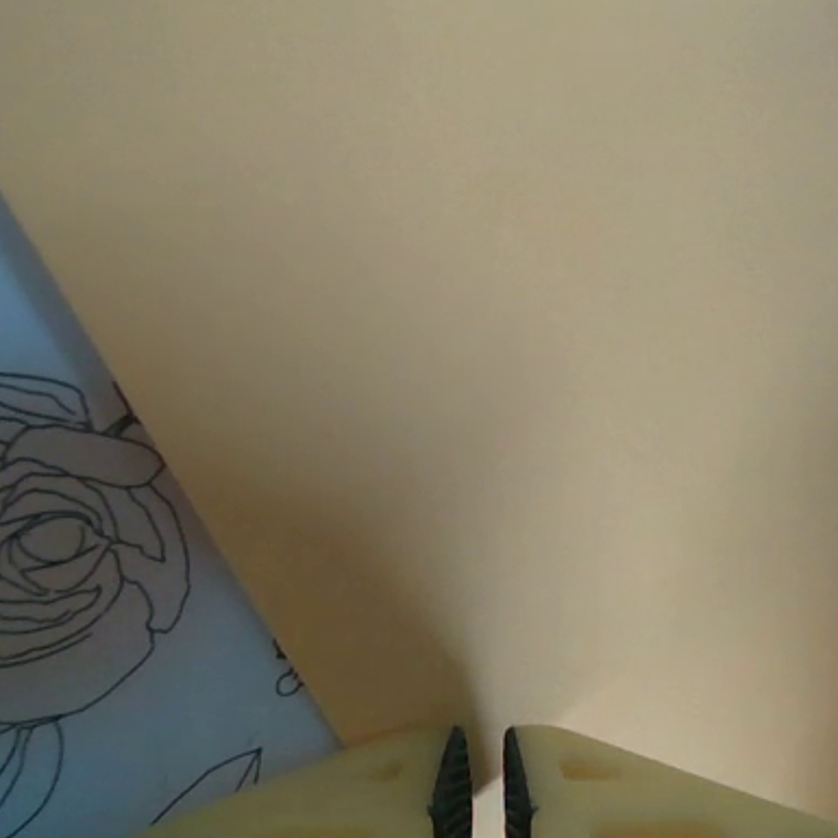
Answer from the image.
is it lined up with the paper at (482, 253) within 3.5 cm or not
no
Give me the depth of the paper at (482, 253). Tell me briefly.
I'd say 8.4 cm.
